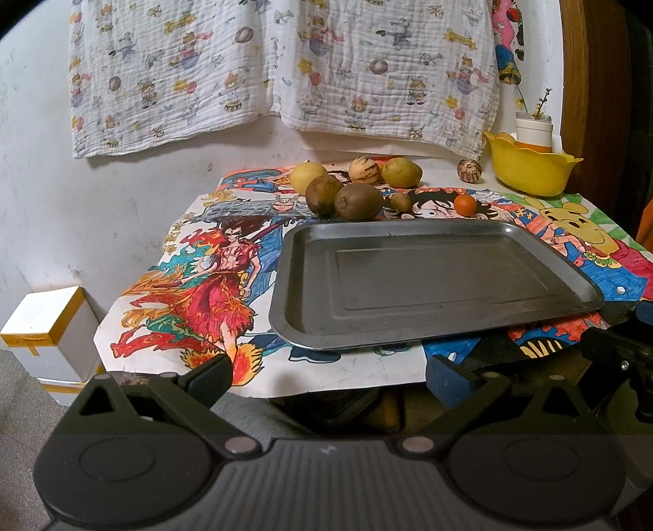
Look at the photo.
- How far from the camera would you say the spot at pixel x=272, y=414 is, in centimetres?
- 16.5 cm
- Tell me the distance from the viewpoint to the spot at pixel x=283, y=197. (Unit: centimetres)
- 46.7 cm
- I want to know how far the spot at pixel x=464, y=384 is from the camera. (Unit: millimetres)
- 95 mm
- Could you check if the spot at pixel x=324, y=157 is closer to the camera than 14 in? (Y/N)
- N
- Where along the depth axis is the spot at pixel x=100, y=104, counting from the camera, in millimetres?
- 441 mm
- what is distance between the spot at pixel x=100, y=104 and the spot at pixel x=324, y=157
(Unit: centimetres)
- 54.6 cm
